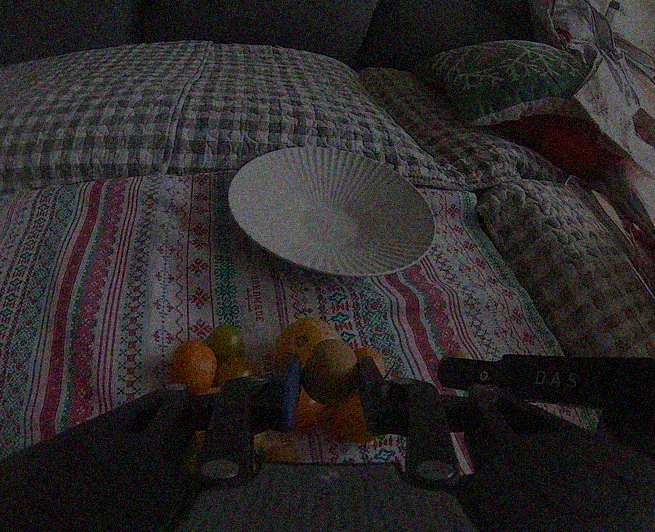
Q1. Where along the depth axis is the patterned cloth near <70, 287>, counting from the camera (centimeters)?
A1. Roughly 25.9 centimetres from the viewpoint.

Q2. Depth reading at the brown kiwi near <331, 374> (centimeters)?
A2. 13.3 centimetres.

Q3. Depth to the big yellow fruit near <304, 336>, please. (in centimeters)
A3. It's about 25.2 centimetres away.

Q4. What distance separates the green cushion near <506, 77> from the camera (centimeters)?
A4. Around 49.8 centimetres.

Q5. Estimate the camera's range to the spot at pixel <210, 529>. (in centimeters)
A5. The spot at pixel <210, 529> sits about 4.3 centimetres away.

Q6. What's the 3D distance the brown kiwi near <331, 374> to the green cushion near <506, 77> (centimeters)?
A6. Somewhere around 59.2 centimetres.

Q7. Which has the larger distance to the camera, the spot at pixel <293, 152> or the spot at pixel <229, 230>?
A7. The spot at pixel <293, 152>, I'd say.

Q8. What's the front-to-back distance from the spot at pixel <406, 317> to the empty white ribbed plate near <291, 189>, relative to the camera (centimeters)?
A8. About 7.7 centimetres.

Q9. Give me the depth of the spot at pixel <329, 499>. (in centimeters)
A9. Its depth is about 5.2 centimetres.

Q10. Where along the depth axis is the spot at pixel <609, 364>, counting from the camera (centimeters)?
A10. About 9.5 centimetres.

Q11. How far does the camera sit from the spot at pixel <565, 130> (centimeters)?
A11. Maybe 53.0 centimetres.

